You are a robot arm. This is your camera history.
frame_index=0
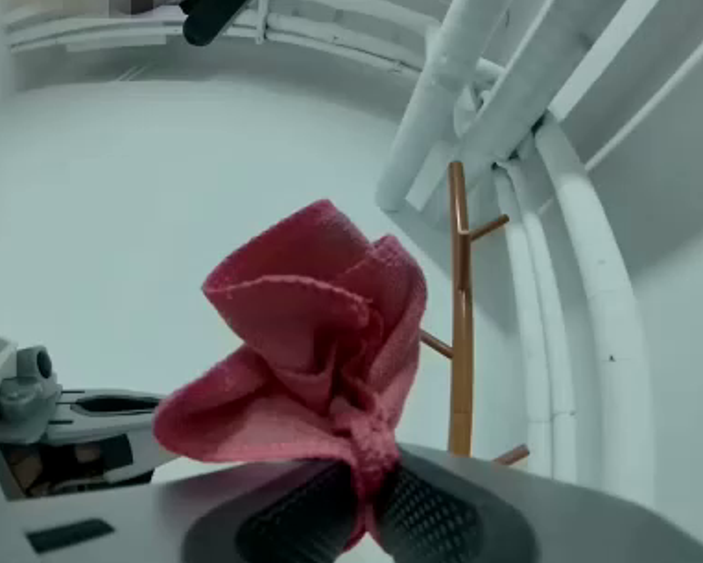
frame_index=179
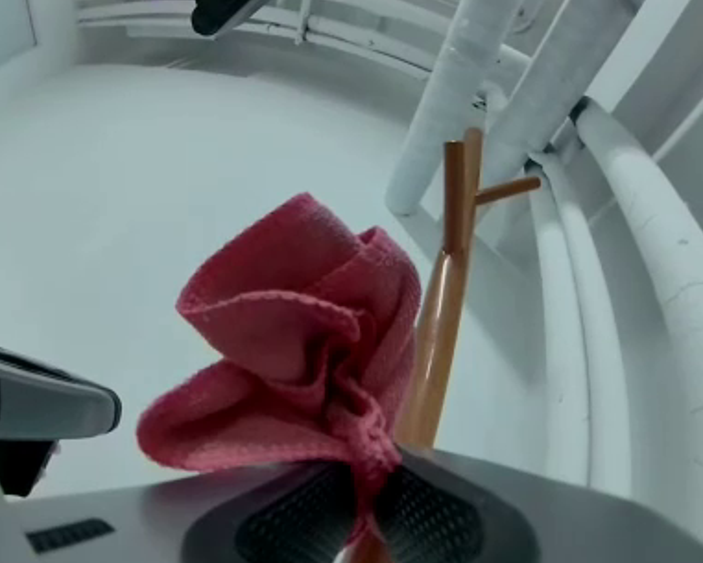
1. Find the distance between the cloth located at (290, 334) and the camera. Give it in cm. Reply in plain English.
From the viewpoint of this photo, the cloth located at (290, 334) is 9.5 cm away.
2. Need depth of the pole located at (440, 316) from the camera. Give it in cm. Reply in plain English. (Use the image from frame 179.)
The camera sees the pole located at (440, 316) at a depth of 19.1 cm.
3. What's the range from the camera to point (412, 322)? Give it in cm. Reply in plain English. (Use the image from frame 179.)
Measured from the camera, point (412, 322) is 10.5 cm away.
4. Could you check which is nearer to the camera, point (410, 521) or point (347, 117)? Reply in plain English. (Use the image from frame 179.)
Weighing point (410, 521) against point (347, 117) for camera distance, the nearer is point (410, 521).
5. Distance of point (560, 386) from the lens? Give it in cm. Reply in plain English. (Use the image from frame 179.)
Looking through the camera, point (560, 386) is about 28.4 cm away.
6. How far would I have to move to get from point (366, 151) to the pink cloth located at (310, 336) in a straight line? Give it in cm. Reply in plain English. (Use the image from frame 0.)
Measured in 3D, the distance from point (366, 151) to the pink cloth located at (310, 336) is 115.7 cm.
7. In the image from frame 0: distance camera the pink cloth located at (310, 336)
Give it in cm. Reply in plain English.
In camera coordinates, the pink cloth located at (310, 336) has a depth of 9.7 cm.
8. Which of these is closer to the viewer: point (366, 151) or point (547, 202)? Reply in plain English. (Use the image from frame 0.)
When point (366, 151) and point (547, 202) are compared by distance to the camera, the closer is point (547, 202).
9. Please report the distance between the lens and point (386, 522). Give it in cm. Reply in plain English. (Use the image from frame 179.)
Relative to the camera, point (386, 522) sits at a depth of 8.2 cm.
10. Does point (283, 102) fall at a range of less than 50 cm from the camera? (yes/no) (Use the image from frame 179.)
No
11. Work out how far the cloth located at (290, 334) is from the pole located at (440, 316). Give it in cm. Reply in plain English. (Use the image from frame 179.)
The vector from the cloth located at (290, 334) to the pole located at (440, 316) has a length of 12.8 cm.
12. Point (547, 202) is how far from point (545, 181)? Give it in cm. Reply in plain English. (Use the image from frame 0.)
A straight line from point (545, 181) to point (547, 202) would be 7.7 cm long.
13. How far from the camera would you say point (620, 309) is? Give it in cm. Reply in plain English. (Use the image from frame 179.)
From the lens, point (620, 309) is about 42.3 cm away.
